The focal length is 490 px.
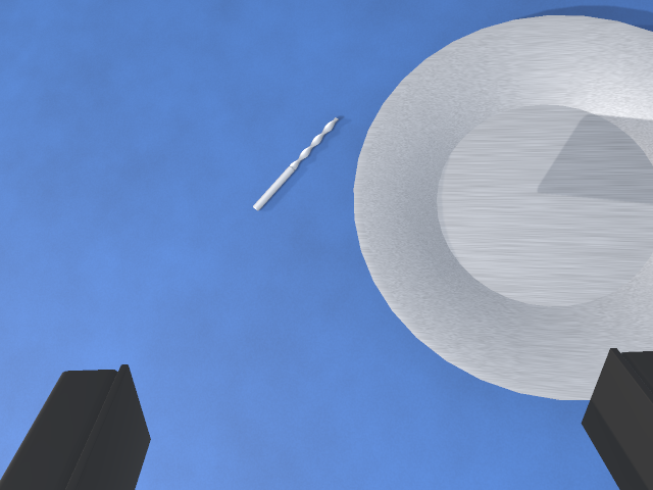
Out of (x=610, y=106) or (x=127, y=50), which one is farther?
(x=127, y=50)

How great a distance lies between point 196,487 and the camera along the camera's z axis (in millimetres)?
198

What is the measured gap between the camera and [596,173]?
0.637 ft

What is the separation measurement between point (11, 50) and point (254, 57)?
146 millimetres

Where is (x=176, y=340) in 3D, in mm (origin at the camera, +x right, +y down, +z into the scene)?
(-66, 42, 215)

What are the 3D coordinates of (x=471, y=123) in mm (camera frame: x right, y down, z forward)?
(62, -52, 208)

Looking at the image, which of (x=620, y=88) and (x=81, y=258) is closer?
(x=620, y=88)

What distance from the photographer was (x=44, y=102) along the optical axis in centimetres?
26.1

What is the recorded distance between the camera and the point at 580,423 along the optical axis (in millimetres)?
178

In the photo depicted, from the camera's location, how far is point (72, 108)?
0.841 feet

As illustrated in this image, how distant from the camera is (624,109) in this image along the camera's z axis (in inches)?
7.68

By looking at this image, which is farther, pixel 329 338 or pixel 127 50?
pixel 127 50

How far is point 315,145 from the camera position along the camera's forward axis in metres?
0.222

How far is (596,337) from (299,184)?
133 mm

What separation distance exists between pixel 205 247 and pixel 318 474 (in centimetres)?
10.8

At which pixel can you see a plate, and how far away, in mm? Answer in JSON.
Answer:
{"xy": [518, 201], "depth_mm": 197}

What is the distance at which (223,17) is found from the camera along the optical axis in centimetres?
25.2

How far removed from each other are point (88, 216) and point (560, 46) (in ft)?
0.743
